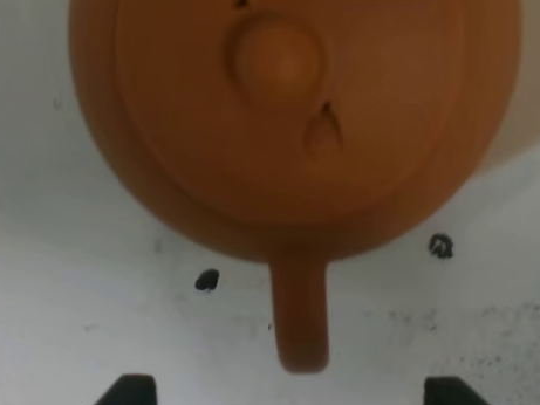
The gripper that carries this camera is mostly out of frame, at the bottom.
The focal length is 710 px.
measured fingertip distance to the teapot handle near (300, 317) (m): 0.022
